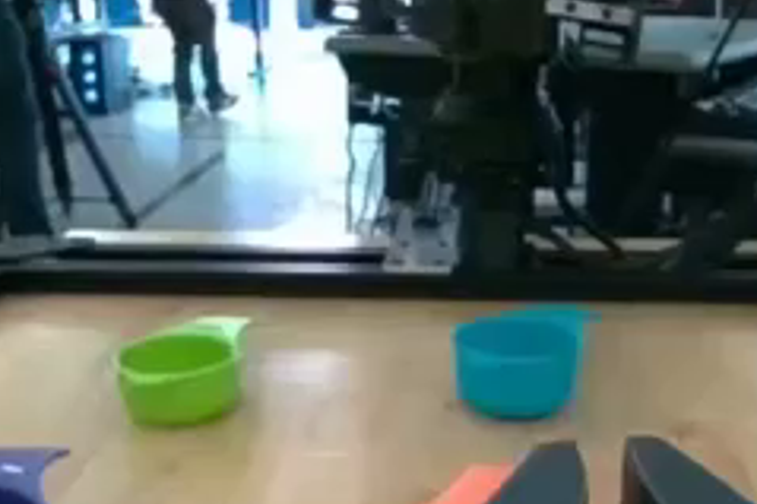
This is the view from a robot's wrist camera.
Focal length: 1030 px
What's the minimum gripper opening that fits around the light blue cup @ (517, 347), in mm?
68 mm

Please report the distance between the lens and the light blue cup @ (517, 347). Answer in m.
0.597 m

